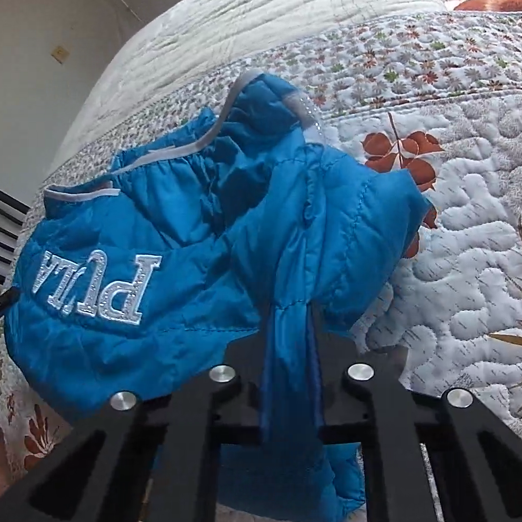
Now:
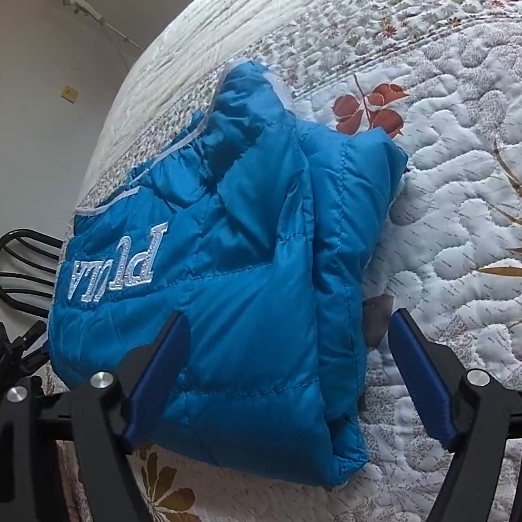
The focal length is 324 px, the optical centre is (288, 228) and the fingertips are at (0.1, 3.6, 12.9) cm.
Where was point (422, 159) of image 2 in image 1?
[450, 219]
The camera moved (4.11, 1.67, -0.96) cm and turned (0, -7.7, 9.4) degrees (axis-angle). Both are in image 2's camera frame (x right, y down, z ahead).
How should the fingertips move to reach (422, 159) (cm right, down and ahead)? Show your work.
Same point in image 1: (450, 219)
Lens distortion: too large to triangulate
Estimated depth ≈ 17.3 cm
Right of the camera ≈ 7.7 cm
Down from the camera ≈ -4.0 cm
From the fingertips = (right, down, depth) - fingertips = (7.7, -4.0, 17.3) - (0.1, 3.6, 12.9) = (7.6, -7.6, 4.4) cm
Would the fingertips close on that exact spot? no
